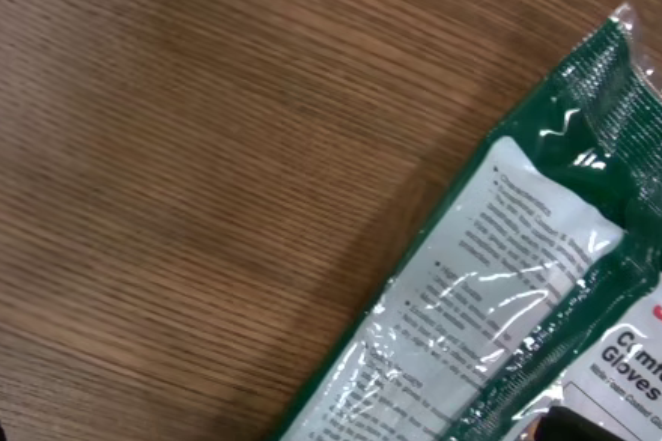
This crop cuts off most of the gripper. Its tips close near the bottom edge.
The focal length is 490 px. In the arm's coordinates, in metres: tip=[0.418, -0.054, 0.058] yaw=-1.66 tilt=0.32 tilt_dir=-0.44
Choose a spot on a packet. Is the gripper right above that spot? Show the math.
Packet: pixel (570, 297)
Where the gripper would land: (256, 336)
Error right in the image ≈ 0.099 m
Error up in the image ≈ 0.015 m
Image right, in the arm's axes = (cos(yaw), sin(yaw)) = (cos(-1.66), sin(-1.66)) = (-0.089, -0.996)
Image up, in the arm's axes = (-sin(yaw), cos(yaw)) = (0.996, -0.089)
Move = error right * image right + error up * image up = 0.099 * (-0.089, -0.996) + 0.015 * (0.996, -0.089) = (0.006, -0.100) m
Goal = tip + move = (0.418, -0.054) + (0.006, -0.100) = (0.424, -0.154) m
Distance to move = sqrt(0.006^2 + (-0.100)^2) = 0.100 m
Lined up (within 0.02 m)? 0.100 >= 0.02, so no
